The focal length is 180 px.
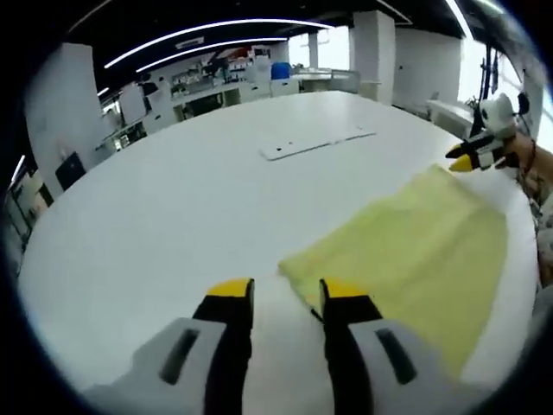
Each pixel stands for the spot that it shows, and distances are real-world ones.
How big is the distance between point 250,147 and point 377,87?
4.10 metres

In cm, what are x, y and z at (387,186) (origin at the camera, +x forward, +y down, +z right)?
(25.3, -2.9, 16.1)

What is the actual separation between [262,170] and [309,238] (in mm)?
156

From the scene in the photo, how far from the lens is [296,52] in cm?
470.7

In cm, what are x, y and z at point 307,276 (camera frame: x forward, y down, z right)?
(15.9, 6.6, 2.1)

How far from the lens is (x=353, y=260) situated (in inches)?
6.54

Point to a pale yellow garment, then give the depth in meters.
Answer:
[415, 251], 0.161 meters

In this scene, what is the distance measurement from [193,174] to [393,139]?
0.47m

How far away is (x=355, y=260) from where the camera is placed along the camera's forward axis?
0.17 meters

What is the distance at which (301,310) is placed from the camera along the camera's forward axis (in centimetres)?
13.8

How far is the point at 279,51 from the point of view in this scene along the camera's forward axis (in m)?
4.75

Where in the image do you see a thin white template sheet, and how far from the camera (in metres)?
[315, 143], 0.369 metres

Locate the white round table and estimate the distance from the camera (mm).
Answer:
(173, 207), 248 mm

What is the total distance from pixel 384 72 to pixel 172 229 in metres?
4.58

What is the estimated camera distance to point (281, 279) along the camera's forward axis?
0.16 m

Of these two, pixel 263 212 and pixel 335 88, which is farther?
pixel 335 88

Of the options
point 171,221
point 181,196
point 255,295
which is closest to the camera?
point 255,295

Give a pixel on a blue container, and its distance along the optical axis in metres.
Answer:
(280,71), 2.011 metres

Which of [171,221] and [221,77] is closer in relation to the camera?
[171,221]

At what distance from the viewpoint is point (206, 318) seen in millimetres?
66

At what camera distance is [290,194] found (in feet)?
0.82
